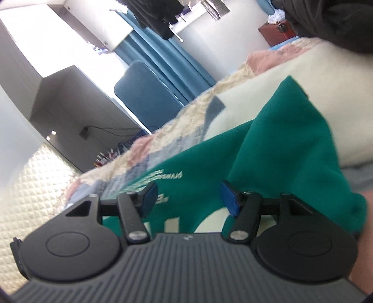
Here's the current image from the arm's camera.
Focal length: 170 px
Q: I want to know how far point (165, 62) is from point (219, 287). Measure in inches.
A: Best guess: 83.3 inches.
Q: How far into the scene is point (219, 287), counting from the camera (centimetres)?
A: It's about 3.5 centimetres away.
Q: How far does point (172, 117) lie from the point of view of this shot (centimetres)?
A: Maybe 127.5 centimetres.
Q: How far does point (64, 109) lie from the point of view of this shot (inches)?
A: Roughly 51.1 inches from the viewpoint.
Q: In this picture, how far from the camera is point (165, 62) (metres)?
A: Estimated at 1.851 metres.
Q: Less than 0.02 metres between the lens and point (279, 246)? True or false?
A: false
